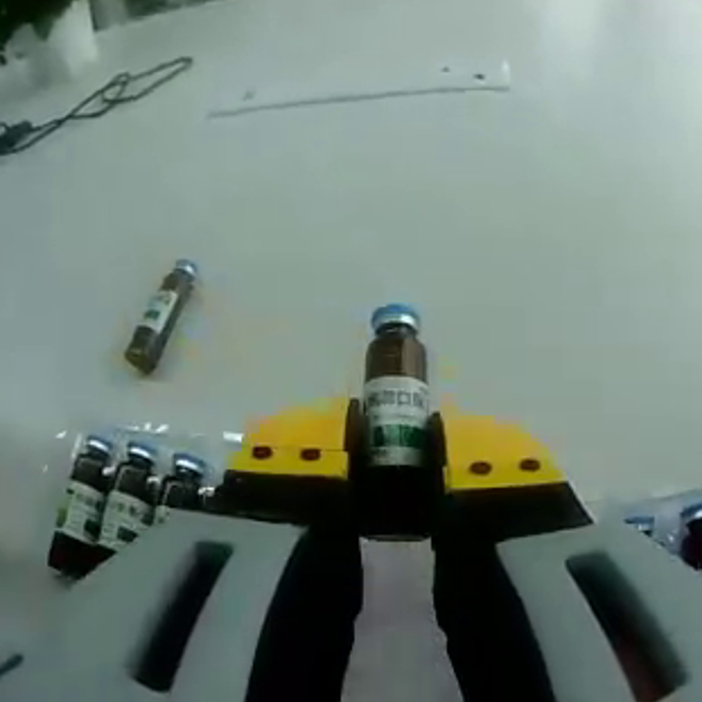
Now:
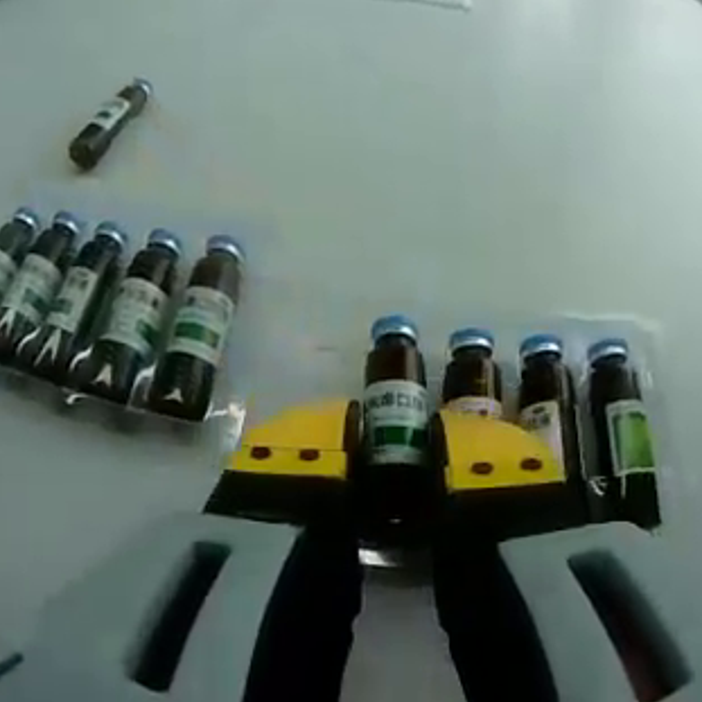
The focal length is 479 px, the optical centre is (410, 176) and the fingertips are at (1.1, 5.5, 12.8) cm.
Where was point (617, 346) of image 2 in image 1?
out of view
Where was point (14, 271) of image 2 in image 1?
[102, 504]
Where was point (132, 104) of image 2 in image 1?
[178, 294]
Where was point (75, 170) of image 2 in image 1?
[136, 373]
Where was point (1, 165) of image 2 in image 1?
[61, 372]
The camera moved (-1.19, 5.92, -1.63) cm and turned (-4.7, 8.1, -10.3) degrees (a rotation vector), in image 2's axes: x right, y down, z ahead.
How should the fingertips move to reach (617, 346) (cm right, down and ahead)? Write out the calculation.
In image 1: out of view, so can't triangulate
Depth ≈ 14.8 cm
Right of the camera ≈ 7.2 cm
Down from the camera ≈ 5.9 cm
Offset = (right, down, depth) − fingertips = (7.2, 5.9, 14.8) − (1.1, 5.5, 12.8) = (6.1, 0.4, 2.0) cm
Between the fingers? no
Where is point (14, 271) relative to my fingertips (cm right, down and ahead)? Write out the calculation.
In image 1: (102, 504)
Lens distortion: too large to triangulate
Depth ≈ 13.4 cm
Right of the camera ≈ -15.2 cm
Down from the camera ≈ 3.7 cm
Offset = (right, down, depth) − fingertips = (-15.2, 3.7, 13.4) − (1.1, 5.5, 12.8) = (-16.3, -1.8, 0.6) cm
Between the fingers? no
